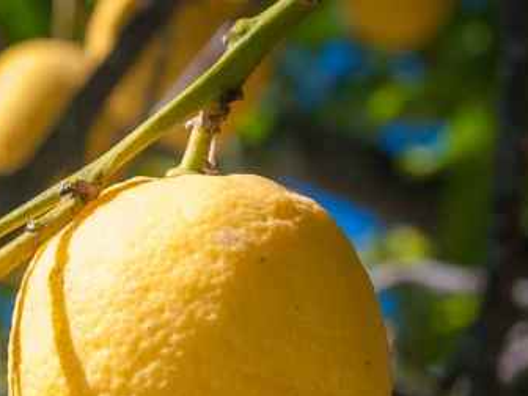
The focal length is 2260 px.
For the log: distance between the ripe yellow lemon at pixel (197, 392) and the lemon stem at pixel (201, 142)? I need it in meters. ~0.060 meters
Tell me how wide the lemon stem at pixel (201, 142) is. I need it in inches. ~0.2 inches
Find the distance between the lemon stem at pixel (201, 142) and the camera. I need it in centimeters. ~45.5 centimeters
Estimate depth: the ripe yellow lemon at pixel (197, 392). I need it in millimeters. ~422 millimeters
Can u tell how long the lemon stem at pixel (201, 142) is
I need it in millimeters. ~16 millimeters
